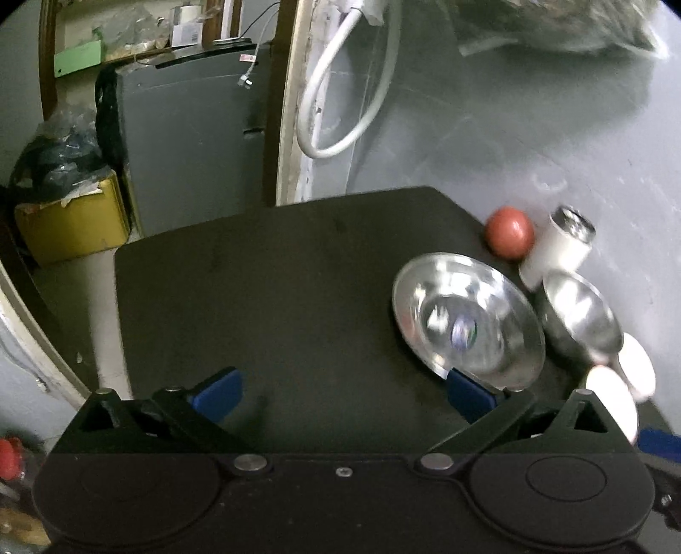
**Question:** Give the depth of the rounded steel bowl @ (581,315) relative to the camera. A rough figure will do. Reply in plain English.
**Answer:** Looks like 290 mm.

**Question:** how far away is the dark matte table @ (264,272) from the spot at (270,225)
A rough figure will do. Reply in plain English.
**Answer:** Looks like 77 mm.

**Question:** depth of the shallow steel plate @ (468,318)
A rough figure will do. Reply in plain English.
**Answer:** That's 295 mm.

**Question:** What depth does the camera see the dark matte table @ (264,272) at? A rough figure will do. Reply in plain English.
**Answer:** 291 mm from the camera.

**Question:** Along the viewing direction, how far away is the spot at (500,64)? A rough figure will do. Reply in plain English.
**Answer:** 318 mm or so.

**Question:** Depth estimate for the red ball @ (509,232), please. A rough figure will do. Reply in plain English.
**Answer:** The red ball @ (509,232) sits about 353 mm away.

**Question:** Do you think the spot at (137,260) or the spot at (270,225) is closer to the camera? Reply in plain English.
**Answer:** The spot at (137,260) is closer.

